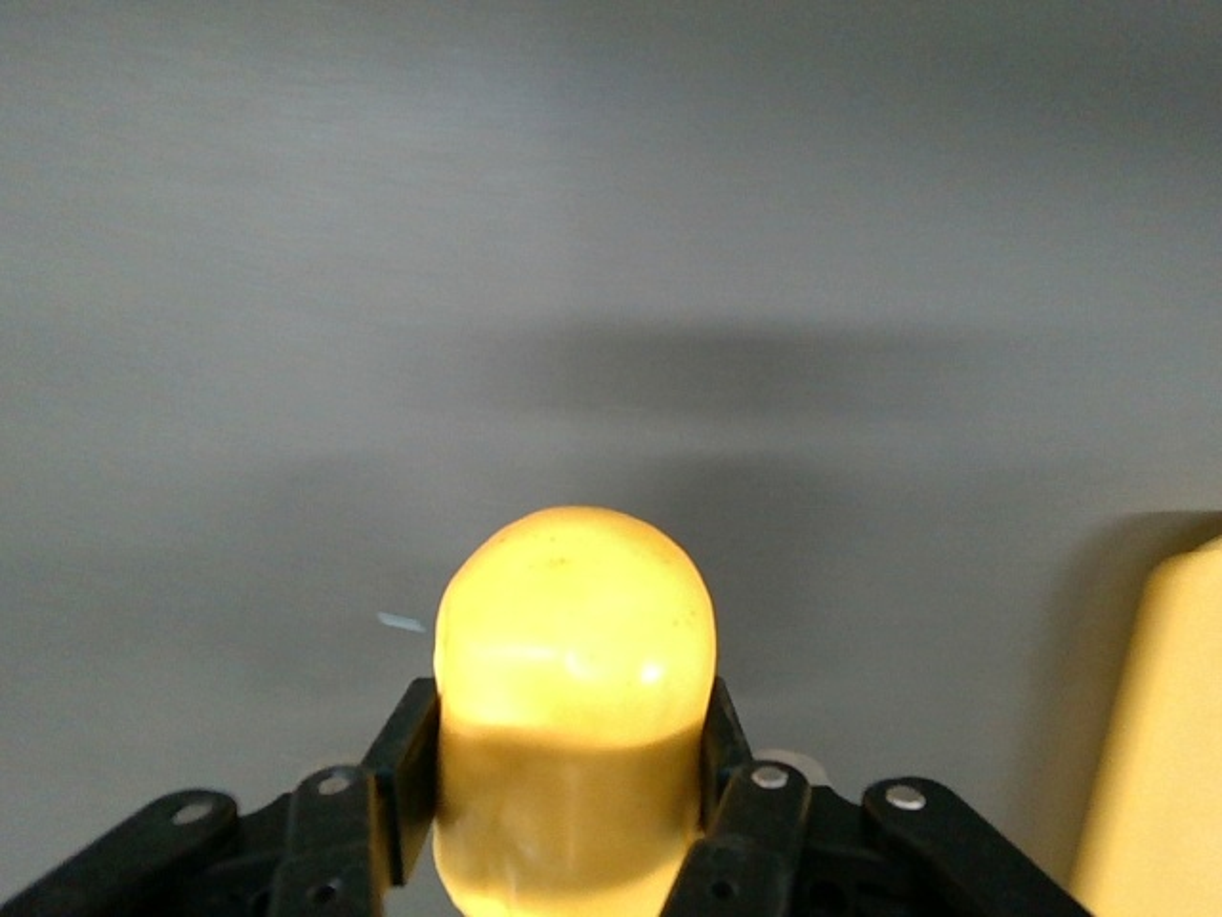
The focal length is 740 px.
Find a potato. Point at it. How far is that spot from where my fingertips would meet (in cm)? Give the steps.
Where the fingertips would meet: pixel (570, 746), depth ≈ 16.4 cm
Potato: pixel (573, 705), depth ≈ 13.2 cm
Ahead = object depth − fingertip depth = 13.2 − 16.4 = -3.2 cm
Right of the fingertips ≈ 0.3 cm
Down from the fingertips ≈ -2.0 cm
Straight-line distance = √(ahead² + right² + down²) = √((-3.2)² + 0.3² + (-2.0)²) = 3.8 cm
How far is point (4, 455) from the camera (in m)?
0.247
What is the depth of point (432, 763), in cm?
15.1
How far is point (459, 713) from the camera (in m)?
0.139
